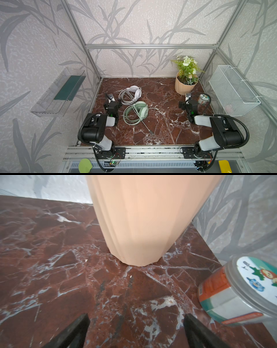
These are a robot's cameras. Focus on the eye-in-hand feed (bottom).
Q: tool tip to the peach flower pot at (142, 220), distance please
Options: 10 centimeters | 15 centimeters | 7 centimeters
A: 10 centimeters
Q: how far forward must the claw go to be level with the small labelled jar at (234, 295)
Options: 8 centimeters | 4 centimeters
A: 4 centimeters
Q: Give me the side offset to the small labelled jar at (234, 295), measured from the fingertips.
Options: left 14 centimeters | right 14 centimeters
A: right 14 centimeters
